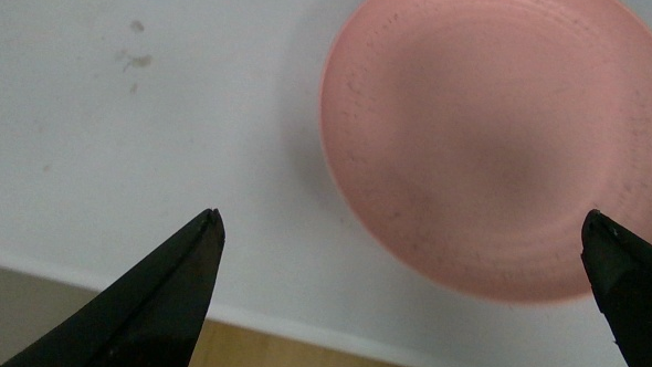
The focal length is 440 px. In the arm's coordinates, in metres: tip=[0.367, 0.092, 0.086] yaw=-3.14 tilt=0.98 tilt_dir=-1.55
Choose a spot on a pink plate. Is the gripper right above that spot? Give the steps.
Pink plate: pixel (508, 125)
Where the gripper would land: (368, 284)
Error right in the picture: about 0.091 m
Error up in the picture: about 0.098 m
Picture right, in the arm's axes = (cos(yaw), sin(yaw)) = (cos(-3.14), sin(-3.14)) = (-1.000, -0.002)
Picture up, in the arm's axes = (-sin(yaw), cos(yaw)) = (0.002, -1.000)
Move = error right * picture right + error up * picture up = 0.091 * (-1.000, -0.002) + 0.098 * (0.002, -1.000) = (-0.091, -0.098) m
New position = tip + move = (0.367, 0.092) + (-0.091, -0.098) = (0.276, -0.006) m
Length of the move = sqrt((-0.091)^2 + (-0.098)^2) = 0.134 m
Lined up (within 0.02 m)? 0.134 >= 0.02, so no
